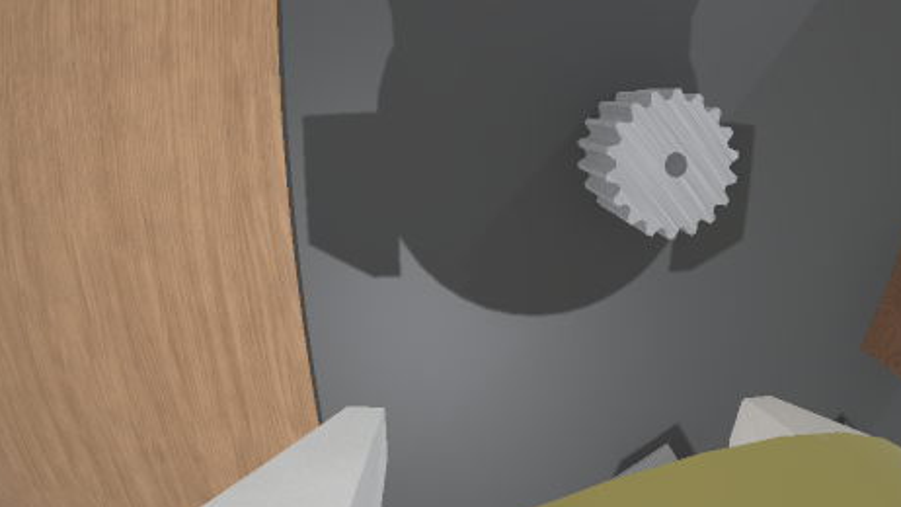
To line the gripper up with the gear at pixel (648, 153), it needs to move 1.9cm to the right.
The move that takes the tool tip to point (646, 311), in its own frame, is 3.2cm to the right, 0.3cm up and 5.1cm forward.
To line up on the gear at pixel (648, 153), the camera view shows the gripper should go up.
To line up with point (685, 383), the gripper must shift right.
